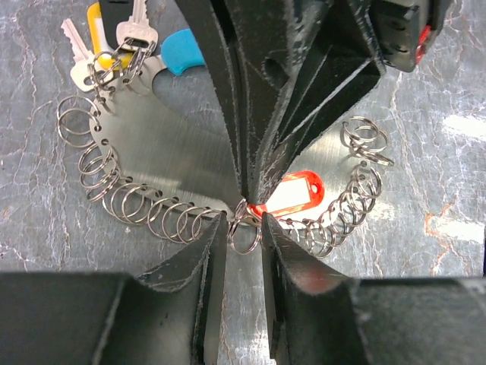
Query: On which side of the gripper's jaws does the blue tag at (181, 53) appear in the photo, left or right?
Result: left
Query: Where the red-tagged key is the reference, is the yellow tag at (95, 22) right or left of it in the photo?
Result: left
Query: is the curved silvery metal plate at (169, 155) on the left or right of the robot's hand in this shot?
Result: left
Query: To get to the red-tagged key, what vertical direction in the photo does the blue tag at (181, 53) need to move in?
Result: down
Query: Against the blue tag at (181, 53), is the curved silvery metal plate at (169, 155) down or up in the picture?
Result: down
Query: Relative to the photo, should the yellow tag at (95, 22) be pushed down or up so it arrives at the red-tagged key?
Result: down
